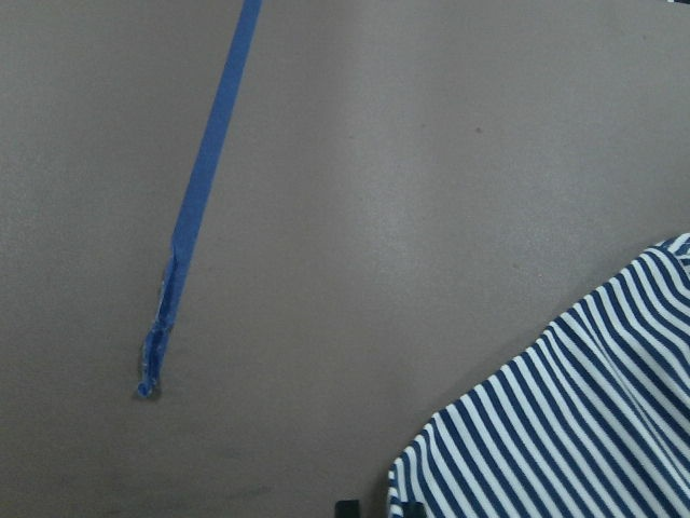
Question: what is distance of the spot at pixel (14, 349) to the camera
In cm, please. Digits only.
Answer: 18.2

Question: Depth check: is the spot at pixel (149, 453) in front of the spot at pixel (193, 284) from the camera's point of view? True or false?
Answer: true

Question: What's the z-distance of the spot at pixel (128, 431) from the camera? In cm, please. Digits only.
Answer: 17.3

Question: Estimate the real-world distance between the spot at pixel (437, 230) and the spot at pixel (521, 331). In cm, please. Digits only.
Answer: 5.4

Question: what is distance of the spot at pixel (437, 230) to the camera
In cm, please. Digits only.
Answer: 21.5

